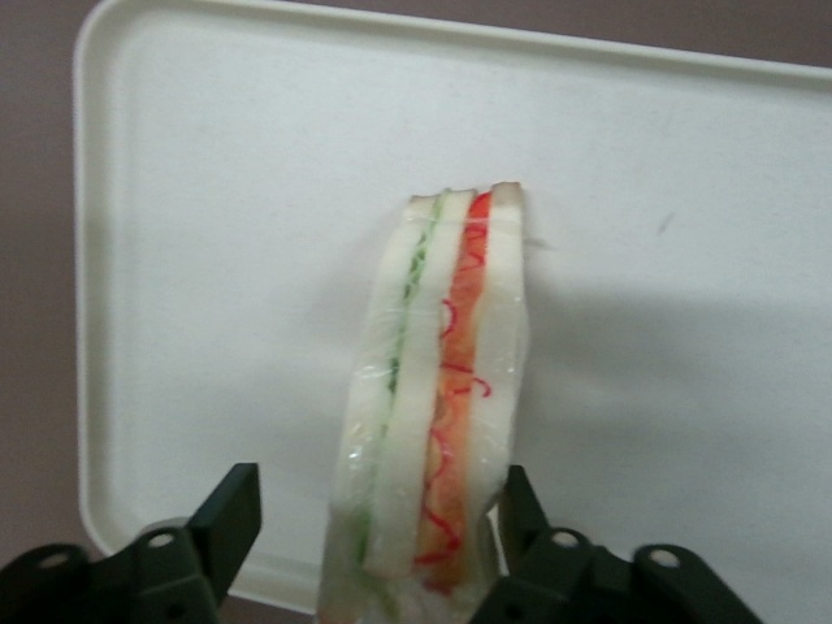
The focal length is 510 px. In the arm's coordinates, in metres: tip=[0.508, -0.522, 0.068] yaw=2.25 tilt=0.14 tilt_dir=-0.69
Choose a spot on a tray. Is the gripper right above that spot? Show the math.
Tray: at (258, 137)
Going straight down, the gripper lands at: (382, 480)
Gap right in the picture ≈ -0.062 m
Gap up in the picture ≈ 0.117 m
Picture right, in the arm's axes = (cos(yaw), sin(yaw)) = (cos(2.25), sin(2.25)) = (-0.628, 0.778)
Picture up, in the arm's axes = (-sin(yaw), cos(yaw)) = (-0.778, -0.628)
Move = gap right × picture right + gap up × picture up = -0.062 × (-0.628, 0.778) + 0.117 × (-0.778, -0.628) = (-0.052, -0.122) m
Target = tip + move = (0.508, -0.522) + (-0.052, -0.122) = (0.456, -0.644) m
Distance to move = √((-0.052)² + (-0.122)²) = 0.133 m
Lined up (within 0.02 m)? 0.133 ≥ 0.02, so no
